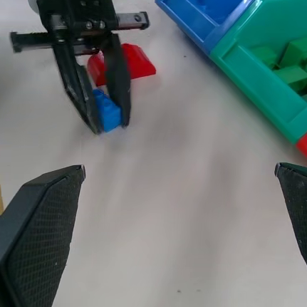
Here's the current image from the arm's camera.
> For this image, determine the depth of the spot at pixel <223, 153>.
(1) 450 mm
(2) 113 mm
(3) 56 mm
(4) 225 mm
4
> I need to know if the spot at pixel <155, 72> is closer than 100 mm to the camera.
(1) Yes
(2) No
2
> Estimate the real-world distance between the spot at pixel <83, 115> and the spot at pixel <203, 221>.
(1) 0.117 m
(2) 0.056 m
1
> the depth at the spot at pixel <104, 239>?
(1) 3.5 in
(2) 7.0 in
2
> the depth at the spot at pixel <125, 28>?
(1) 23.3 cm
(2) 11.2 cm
1
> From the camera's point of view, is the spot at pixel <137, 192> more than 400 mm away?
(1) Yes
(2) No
2
